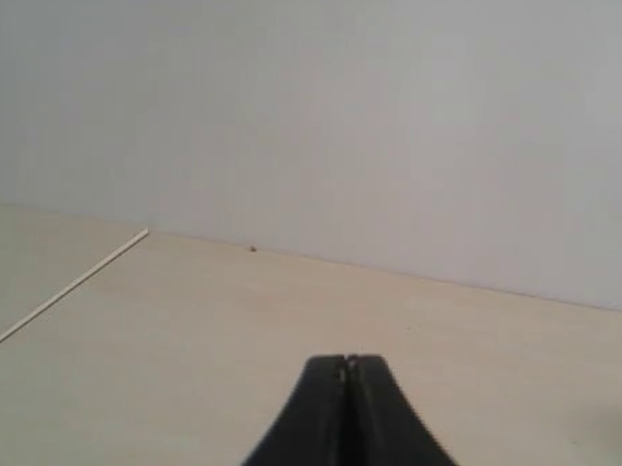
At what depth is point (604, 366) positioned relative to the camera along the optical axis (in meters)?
0.566

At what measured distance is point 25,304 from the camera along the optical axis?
600 millimetres

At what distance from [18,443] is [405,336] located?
0.311 meters

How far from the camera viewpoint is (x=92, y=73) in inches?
27.77

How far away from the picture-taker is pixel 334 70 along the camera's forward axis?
640mm

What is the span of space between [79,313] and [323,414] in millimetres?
538

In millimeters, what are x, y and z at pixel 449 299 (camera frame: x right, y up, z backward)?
(137, -66, -662)

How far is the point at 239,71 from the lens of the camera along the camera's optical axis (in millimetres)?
665

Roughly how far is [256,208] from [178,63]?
0.548 ft

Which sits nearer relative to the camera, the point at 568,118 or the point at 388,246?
the point at 568,118

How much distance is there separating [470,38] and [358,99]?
118mm

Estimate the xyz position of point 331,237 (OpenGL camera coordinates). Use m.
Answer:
(0.022, -0.004, -0.716)

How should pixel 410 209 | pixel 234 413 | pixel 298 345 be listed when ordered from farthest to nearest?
pixel 410 209, pixel 298 345, pixel 234 413

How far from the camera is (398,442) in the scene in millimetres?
86

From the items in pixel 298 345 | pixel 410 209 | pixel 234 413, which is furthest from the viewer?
pixel 410 209

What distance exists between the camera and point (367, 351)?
56.6 cm

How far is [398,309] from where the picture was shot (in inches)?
25.09

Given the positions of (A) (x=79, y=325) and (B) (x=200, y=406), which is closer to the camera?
(B) (x=200, y=406)

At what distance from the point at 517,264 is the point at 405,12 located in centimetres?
27.1

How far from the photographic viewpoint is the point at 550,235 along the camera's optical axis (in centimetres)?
65.1

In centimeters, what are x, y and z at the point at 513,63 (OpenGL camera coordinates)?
(18.1, 15.1, -59.3)

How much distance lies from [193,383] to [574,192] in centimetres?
38.8

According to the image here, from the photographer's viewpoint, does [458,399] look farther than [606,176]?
No
